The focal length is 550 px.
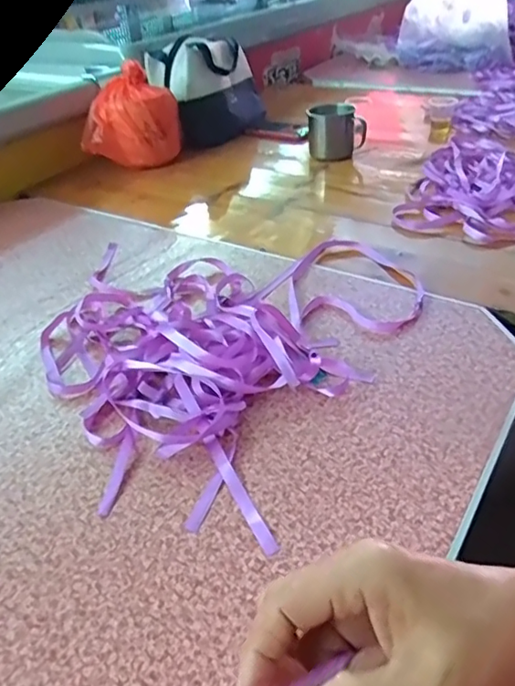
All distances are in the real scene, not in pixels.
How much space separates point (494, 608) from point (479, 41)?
5.119 ft

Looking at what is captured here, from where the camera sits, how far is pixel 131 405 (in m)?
0.476

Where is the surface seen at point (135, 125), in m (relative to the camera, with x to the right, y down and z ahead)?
(-0.203, -0.362, 0.916)

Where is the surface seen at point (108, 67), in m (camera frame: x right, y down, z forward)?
(-0.291, -0.538, 1.072)

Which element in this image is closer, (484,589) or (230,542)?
(484,589)

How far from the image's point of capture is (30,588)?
35.8 cm

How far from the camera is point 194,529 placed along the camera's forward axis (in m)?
0.385

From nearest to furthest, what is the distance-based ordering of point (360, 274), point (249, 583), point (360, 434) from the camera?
1. point (249, 583)
2. point (360, 434)
3. point (360, 274)

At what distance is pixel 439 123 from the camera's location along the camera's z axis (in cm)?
104.5

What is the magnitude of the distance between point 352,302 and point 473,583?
0.400 meters

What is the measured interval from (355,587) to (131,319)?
414 mm

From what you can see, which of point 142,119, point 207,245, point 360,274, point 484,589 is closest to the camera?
point 484,589

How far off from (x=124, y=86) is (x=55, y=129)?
0.545 feet

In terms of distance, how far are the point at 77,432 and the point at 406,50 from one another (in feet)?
4.527

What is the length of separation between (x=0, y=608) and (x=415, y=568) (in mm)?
270

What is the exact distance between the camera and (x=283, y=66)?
59.23 inches

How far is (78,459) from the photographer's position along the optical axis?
1.459ft

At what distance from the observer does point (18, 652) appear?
32.6cm

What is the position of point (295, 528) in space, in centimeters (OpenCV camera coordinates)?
(2.6, 12.9, 38.1)

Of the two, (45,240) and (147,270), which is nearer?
(147,270)

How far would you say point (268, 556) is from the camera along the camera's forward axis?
365 millimetres

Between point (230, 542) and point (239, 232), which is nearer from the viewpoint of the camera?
point (230, 542)

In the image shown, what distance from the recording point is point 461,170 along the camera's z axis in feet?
2.745
